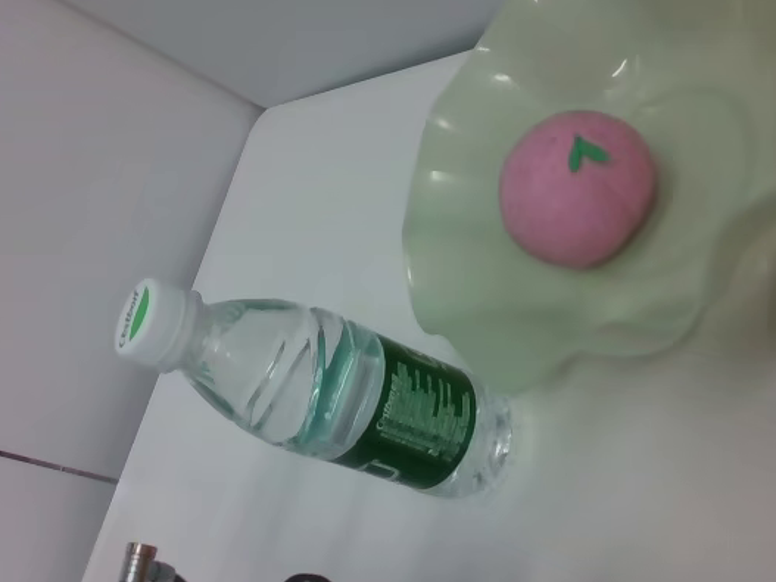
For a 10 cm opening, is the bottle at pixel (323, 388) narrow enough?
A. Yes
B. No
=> A
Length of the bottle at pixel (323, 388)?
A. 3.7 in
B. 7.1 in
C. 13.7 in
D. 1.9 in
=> B
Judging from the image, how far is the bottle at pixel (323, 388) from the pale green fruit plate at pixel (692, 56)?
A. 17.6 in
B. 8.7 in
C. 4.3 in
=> B
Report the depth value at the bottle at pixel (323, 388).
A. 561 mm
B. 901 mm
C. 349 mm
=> C
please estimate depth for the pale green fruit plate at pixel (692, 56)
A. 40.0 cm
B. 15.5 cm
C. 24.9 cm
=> A
